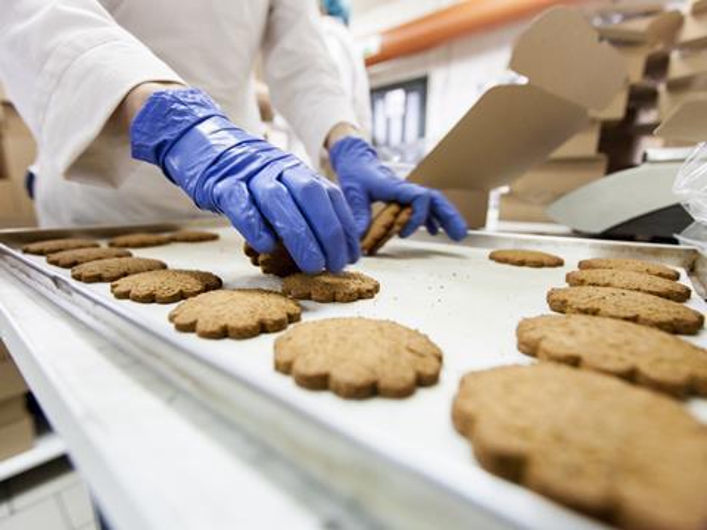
Query: Tell me the distance from the camera to the white cuff at (x=90, y=99).
Result: Looks like 38.5 cm.
Query: Which is at a greater distance from the camera, the blue latex glove at (x=245, y=180) or the brown cardboard at (x=529, y=106)?
Result: The brown cardboard sits farther back.
Query: Please compute the straight-line distance between the brown cardboard at (x=529, y=106) and the white cuff at (x=90, y=99).
Result: Straight line: 39.8 cm.
